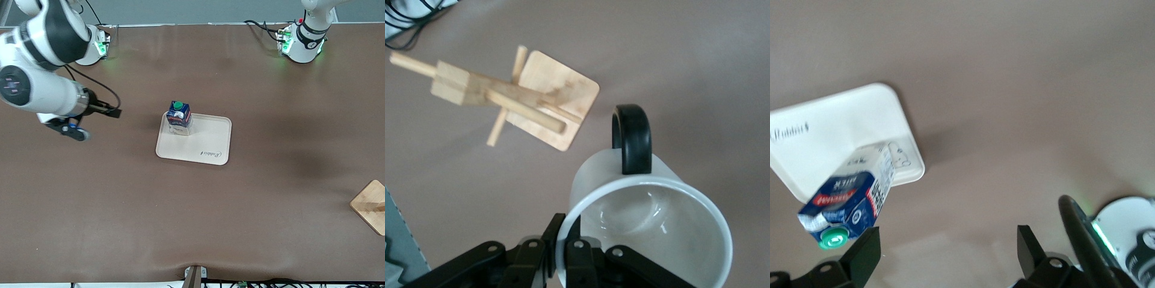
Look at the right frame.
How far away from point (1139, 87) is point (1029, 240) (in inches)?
18.03

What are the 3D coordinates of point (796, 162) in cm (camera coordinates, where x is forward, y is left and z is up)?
(47.9, 34.7, -3.7)

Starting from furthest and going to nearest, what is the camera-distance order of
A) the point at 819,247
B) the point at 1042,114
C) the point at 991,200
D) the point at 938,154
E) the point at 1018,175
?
the point at 819,247, the point at 991,200, the point at 1018,175, the point at 938,154, the point at 1042,114

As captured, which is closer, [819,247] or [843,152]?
[843,152]

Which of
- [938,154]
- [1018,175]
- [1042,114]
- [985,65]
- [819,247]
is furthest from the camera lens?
[819,247]

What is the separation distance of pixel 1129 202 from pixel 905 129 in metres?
0.550

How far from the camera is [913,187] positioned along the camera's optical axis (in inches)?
20.88

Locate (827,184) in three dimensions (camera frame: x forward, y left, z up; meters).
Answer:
(0.356, 0.210, -0.060)

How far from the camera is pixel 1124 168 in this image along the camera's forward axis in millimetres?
528

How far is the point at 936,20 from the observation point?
1.210ft

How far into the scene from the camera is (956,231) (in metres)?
0.606

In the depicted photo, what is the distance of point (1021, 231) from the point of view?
0.453 feet

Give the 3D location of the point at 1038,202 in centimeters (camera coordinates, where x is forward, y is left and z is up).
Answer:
(56.7, -18.1, -13.9)

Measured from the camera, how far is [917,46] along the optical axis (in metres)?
0.386

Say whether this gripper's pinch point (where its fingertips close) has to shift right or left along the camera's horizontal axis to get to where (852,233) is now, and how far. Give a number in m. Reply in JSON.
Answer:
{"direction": "left", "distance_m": 0.138}

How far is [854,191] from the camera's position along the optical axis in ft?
1.064

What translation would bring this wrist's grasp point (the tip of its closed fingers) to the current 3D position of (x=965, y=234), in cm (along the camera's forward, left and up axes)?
(45.0, -1.4, -17.9)

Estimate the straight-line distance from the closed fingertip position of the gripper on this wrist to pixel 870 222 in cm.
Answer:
22.5

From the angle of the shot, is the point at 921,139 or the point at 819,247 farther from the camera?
the point at 819,247

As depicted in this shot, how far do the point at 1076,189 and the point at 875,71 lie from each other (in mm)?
509

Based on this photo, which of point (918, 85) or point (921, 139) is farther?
point (921, 139)

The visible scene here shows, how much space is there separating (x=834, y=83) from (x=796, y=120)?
0.360 ft

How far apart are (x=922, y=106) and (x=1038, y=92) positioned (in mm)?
217

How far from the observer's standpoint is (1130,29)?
38.6cm

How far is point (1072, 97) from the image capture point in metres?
0.440

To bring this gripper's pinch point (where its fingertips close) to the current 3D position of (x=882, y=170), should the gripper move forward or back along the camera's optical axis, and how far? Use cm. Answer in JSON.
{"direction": "forward", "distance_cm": 25.6}

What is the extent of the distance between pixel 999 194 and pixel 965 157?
0.135 metres
